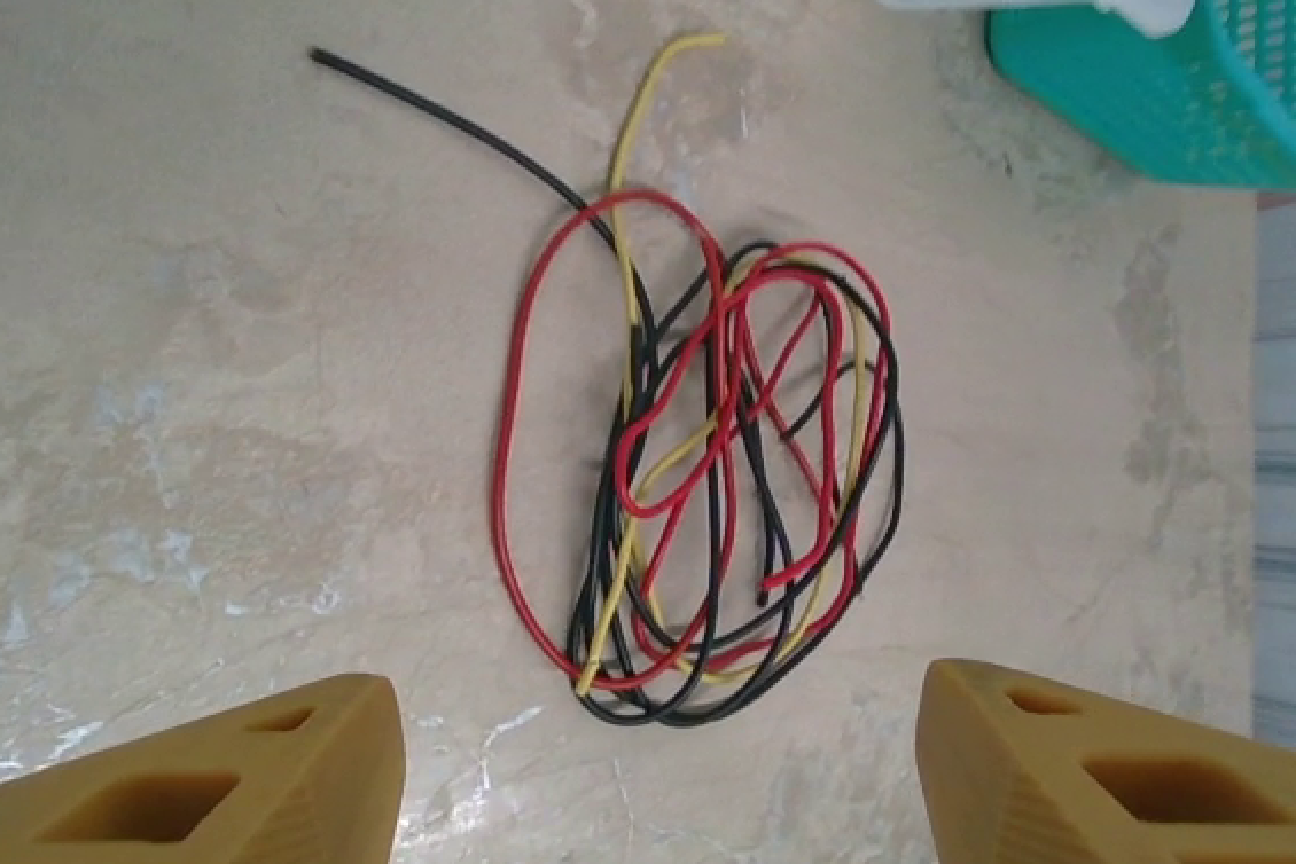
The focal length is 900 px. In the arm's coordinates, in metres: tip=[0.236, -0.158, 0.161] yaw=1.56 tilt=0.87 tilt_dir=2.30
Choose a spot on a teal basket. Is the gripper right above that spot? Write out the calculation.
Teal basket: at (1262, 97)
Where the gripper would land: (230, 568)
Error right in the image: about 0.347 m
Error up in the image: about 0.172 m
Image right, in the arm's axes = (cos(yaw), sin(yaw)) = (cos(1.56), sin(1.56)) = (0.011, 1.000)
Image up, in the arm's axes = (-sin(yaw), cos(yaw)) = (-1.000, 0.011)
Move = error right * image right + error up * image up = 0.347 * (0.011, 1.000) + 0.172 * (-1.000, 0.011) = (-0.168, 0.349) m
New position = tip + move = (0.236, -0.158) + (-0.168, 0.349) = (0.068, 0.191) m
Length of the move = sqrt((-0.168)^2 + 0.349^2) = 0.387 m
Lined up (within 0.02 m)? 0.387 >= 0.02, so no
